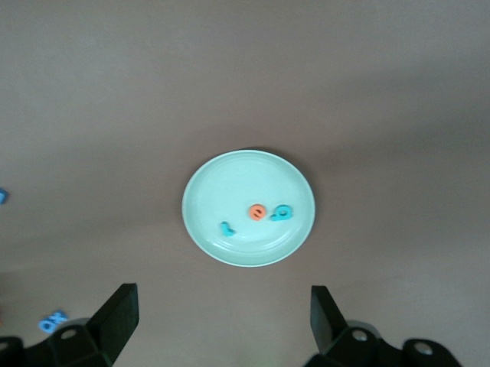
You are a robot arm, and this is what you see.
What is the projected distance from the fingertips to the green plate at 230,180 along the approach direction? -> 28.9 centimetres
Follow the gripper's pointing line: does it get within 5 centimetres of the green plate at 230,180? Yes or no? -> Yes
